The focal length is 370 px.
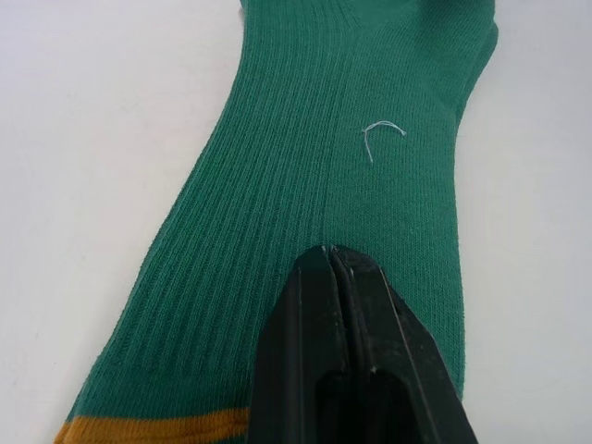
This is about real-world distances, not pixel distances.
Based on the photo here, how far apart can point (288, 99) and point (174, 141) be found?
0.136 ft

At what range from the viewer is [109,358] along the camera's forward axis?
7.8cm

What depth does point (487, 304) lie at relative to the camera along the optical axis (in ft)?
0.364

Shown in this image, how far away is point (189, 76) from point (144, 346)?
102 mm

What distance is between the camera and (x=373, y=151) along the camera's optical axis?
11.7cm

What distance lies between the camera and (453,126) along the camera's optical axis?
0.442 feet

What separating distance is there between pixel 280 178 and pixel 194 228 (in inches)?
1.17

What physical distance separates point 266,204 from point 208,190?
1.6 cm

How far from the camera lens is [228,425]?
0.247 ft

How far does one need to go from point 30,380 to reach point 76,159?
0.222 ft

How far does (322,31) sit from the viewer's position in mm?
136

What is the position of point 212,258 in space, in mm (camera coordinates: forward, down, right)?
(91, 9, -21)

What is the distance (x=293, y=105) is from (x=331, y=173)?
2.9 cm

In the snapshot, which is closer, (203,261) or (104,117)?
(203,261)

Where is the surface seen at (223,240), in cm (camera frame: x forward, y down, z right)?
(9.5, 0.5, -1.9)

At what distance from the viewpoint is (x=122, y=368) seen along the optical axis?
3.00 inches

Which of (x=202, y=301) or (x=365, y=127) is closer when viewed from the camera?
(x=202, y=301)

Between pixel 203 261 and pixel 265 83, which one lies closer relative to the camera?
pixel 203 261

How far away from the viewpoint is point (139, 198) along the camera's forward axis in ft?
0.375

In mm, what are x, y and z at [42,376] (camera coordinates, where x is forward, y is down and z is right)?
(90, 39, -63)

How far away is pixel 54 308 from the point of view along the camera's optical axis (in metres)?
0.098
